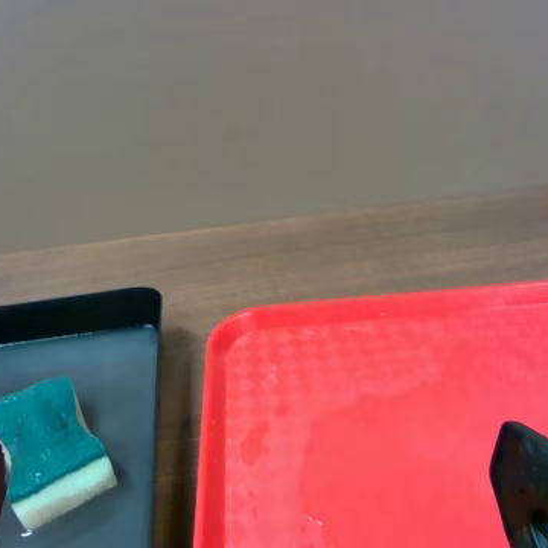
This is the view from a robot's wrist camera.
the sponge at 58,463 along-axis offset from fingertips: 128 millimeters.
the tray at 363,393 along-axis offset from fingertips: 203 millimeters.
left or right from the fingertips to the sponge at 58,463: Left.
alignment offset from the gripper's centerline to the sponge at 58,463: 104 millimeters left / 142 millimeters down.
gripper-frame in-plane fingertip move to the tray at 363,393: 81 millimeters right / 153 millimeters down.
